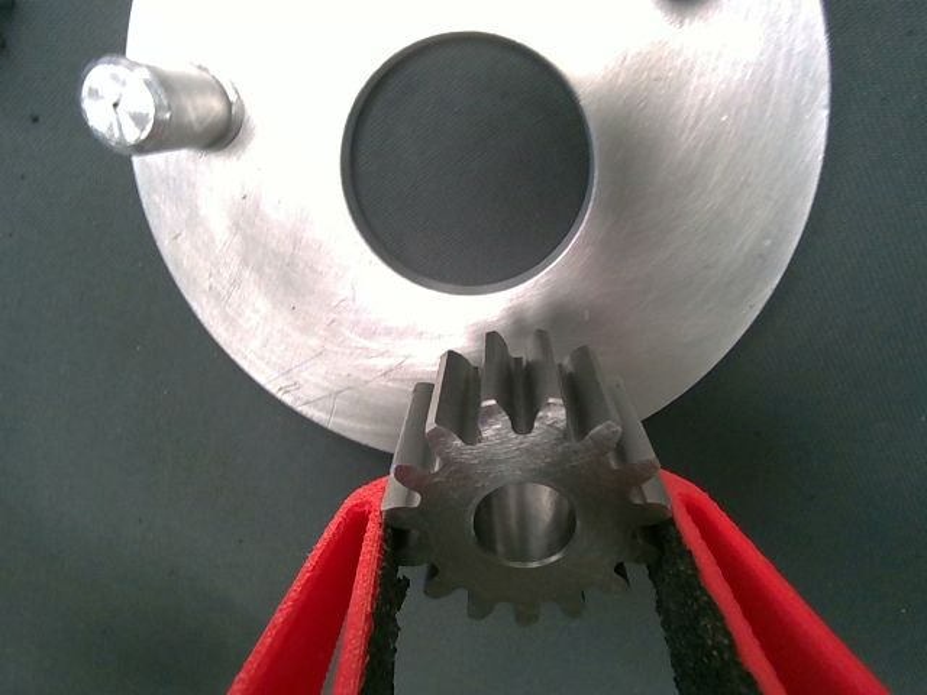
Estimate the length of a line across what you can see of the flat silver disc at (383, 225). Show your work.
Real size ~ 13.3 cm
Edges: (151, 225), (803, 225)
Apparent size = 803 - 151 = 652 px
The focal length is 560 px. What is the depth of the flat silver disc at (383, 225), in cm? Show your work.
Depth = focal length * real size / apparent size = 560 * 13.3 / 652 = 11.4 cm
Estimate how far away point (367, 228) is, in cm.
11.8
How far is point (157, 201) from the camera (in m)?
0.115
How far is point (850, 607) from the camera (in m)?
0.158
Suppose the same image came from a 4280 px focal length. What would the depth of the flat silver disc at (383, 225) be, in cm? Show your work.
Depth = focal length * real size / apparent size = 4280 * 13.3 / 652 = 87.3 cm
